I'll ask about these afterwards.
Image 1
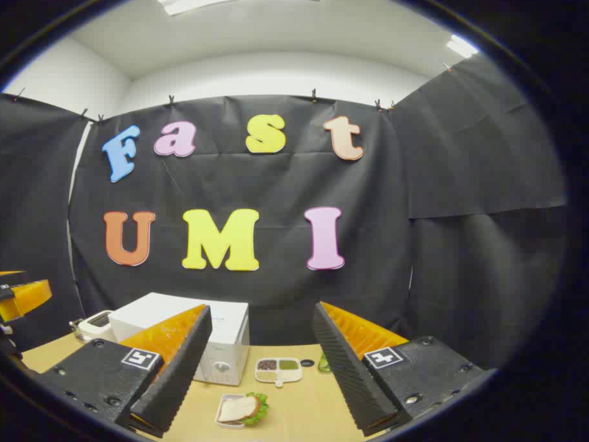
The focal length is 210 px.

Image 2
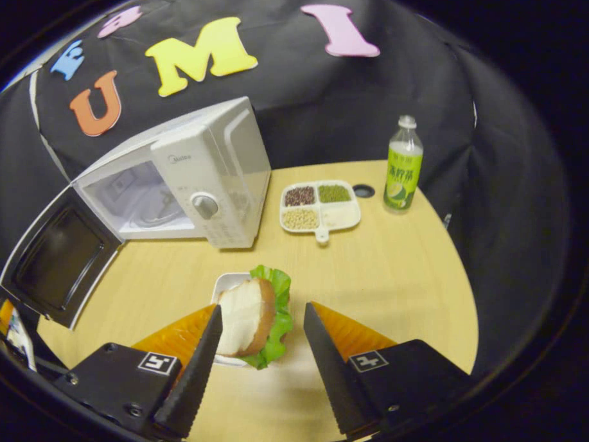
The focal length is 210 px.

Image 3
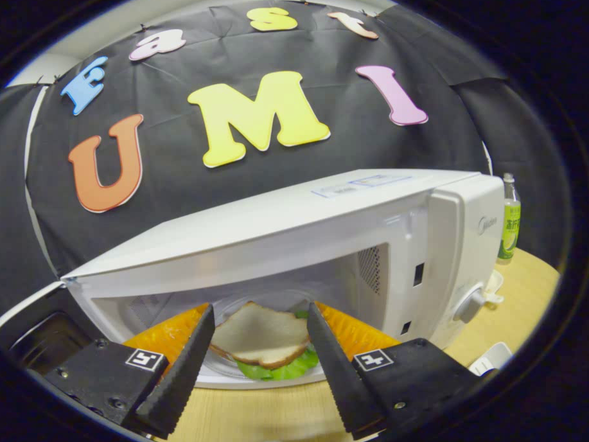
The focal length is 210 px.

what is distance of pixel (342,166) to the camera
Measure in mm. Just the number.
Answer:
534
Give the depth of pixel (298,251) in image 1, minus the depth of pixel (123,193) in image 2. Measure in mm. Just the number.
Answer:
470
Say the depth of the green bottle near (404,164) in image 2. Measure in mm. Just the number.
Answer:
297
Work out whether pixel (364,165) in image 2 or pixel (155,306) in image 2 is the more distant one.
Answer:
pixel (364,165) in image 2
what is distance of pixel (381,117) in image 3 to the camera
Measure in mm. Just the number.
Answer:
522
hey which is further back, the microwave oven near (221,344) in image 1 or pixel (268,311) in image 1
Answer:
pixel (268,311) in image 1
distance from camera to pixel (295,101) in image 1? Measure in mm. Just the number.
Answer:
933
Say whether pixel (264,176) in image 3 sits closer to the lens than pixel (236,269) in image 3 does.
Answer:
No.
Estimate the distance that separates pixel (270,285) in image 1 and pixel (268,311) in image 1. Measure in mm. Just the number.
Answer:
140
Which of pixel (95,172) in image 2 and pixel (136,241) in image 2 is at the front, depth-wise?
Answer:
pixel (95,172) in image 2
